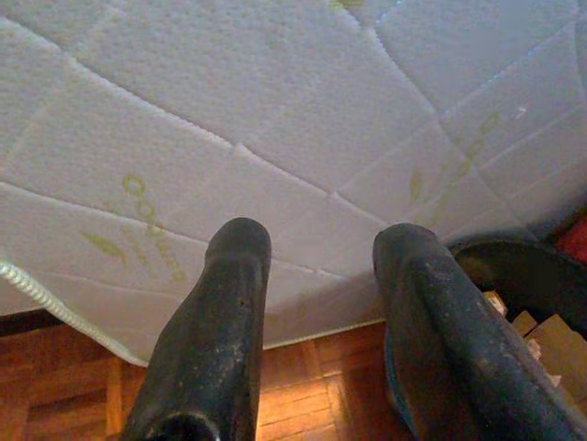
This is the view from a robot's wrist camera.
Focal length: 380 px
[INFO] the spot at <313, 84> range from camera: 23.7 centimetres
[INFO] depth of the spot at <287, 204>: 33.2 centimetres
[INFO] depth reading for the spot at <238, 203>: 31.4 centimetres
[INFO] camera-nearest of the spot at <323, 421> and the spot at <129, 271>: The spot at <129, 271>
